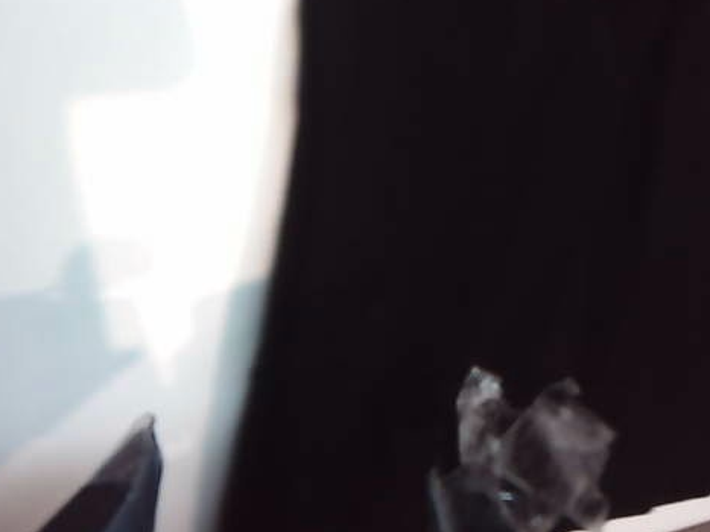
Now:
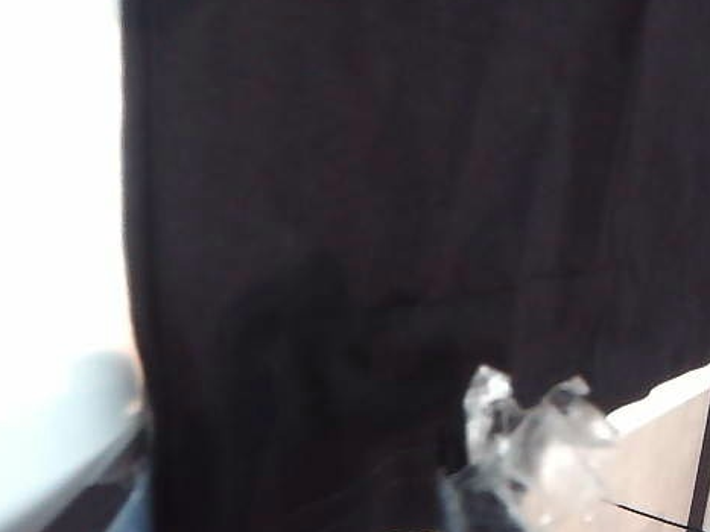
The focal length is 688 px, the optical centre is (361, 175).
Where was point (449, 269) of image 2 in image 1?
[460, 365]
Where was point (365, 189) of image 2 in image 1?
[407, 291]
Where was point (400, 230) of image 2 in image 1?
[428, 327]
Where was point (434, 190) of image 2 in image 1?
[454, 301]
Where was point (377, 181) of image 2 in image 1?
[416, 287]
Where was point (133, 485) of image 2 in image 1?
on the gripper
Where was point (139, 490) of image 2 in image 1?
on the gripper
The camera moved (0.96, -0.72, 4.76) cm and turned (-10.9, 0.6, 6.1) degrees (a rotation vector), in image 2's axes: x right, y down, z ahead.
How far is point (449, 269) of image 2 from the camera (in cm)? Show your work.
In image 1: (460, 365)
Lens distortion: small
Without the rotation = (460, 365) rotated by (10.9, -0.6, -6.1) degrees = (462, 219)
Shift in y = 219 - 269 = -50 px
Pixels from centre = 219 - 175 = 44 px
Depth = (focal length * move down - pixels from centre * move ahead) / shift = (688 * (-0.72) - 44 * 4.76) / (-50) = (-495.36 - 209.44) / (-50) = -704.8 / (-50) = 14.1 cm
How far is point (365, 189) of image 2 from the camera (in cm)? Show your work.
In image 1: (407, 291)
Lens distortion: small
Without the rotation = (407, 291) rotated by (10.9, -0.6, -6.1) degrees = (404, 154)
Shift in x = 404 - 365 = 39 px
Pixels from centre = 404 - 361 = 43 px
Depth = (focal length * move right - pixels from centre * move ahead) / shift = (688 * 0.96 - 43 * 4.76) / 39 = (660.48 - 204.68) / 39 = 455.8 / 39 = 11.7 cm
